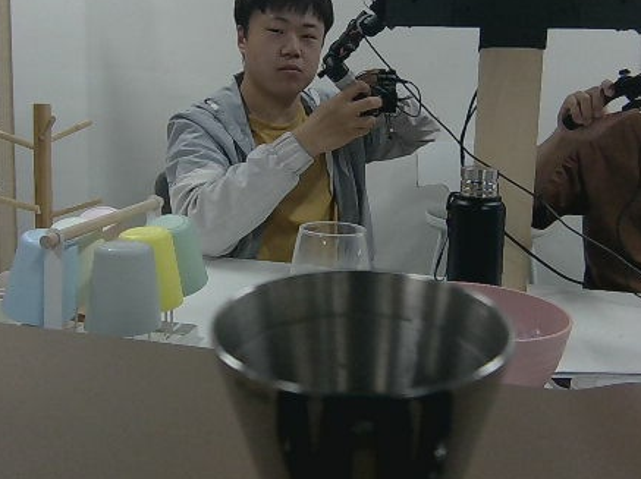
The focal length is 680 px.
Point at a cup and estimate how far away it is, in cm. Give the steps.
Location: (330, 245)
Edges: (295, 248), (367, 243)
Span in pixels = √((367 − 295)² + (248 − 243)²) = 72 px
Real span ≈ 6.4 cm
Depth = focal length × real span ÷ span in pixels = 680 × 6.4 ÷ 72 = 60.4 cm
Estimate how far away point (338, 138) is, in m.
1.19
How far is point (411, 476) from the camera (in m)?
0.20
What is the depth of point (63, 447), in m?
0.41
